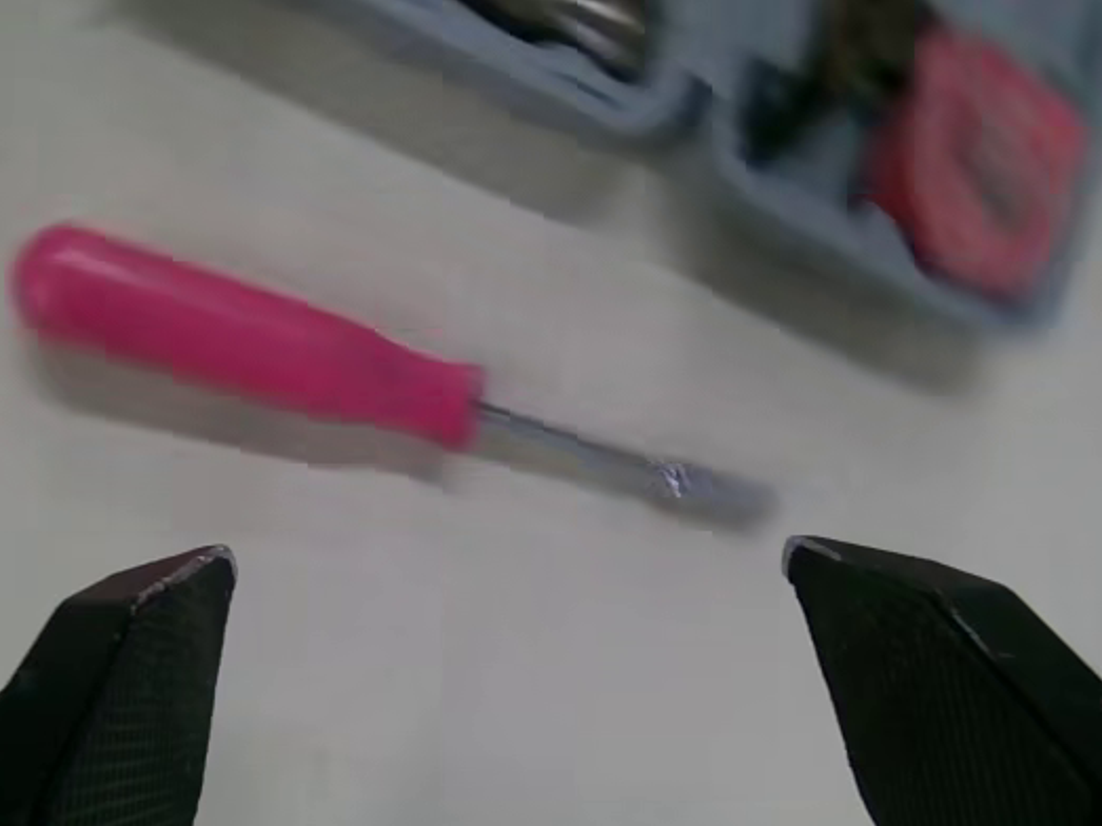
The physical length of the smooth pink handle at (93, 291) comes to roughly 8.8 centimeters.
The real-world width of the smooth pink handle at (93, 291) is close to 1.9 centimeters.
